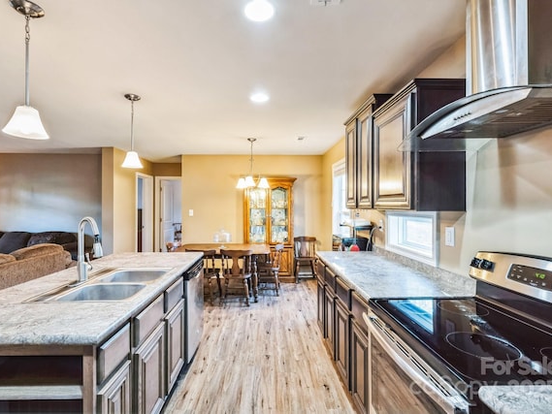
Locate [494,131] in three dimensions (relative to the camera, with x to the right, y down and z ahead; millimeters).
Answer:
(1020, -354, 1374)

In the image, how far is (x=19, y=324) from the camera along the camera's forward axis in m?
1.14

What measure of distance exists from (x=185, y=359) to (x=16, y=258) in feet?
6.41

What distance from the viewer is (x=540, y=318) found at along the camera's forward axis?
3.85 ft

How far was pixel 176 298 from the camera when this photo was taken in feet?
6.93

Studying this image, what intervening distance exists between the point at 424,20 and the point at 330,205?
3694 mm

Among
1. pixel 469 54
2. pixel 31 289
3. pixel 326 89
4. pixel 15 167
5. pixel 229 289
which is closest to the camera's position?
pixel 469 54

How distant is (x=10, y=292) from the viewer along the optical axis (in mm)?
1550

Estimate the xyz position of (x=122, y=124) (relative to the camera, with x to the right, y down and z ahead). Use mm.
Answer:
(-1984, -1068, 3713)

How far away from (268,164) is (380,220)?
320cm

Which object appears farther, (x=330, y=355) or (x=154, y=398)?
(x=330, y=355)

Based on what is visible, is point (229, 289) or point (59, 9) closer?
point (59, 9)

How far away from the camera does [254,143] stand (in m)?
4.85

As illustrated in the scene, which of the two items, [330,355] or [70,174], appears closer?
[330,355]

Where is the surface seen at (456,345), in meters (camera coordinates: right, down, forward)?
(0.65, 0.50, 1.05)

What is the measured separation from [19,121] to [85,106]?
1.57 metres

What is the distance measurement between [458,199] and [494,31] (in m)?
0.93

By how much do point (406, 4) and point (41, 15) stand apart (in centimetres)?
199

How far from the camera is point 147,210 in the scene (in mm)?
6680

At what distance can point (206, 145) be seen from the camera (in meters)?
4.96

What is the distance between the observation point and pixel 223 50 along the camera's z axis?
6.46 ft

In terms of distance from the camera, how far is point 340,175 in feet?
15.9

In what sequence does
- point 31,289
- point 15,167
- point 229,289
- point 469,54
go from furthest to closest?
point 15,167 → point 229,289 → point 31,289 → point 469,54
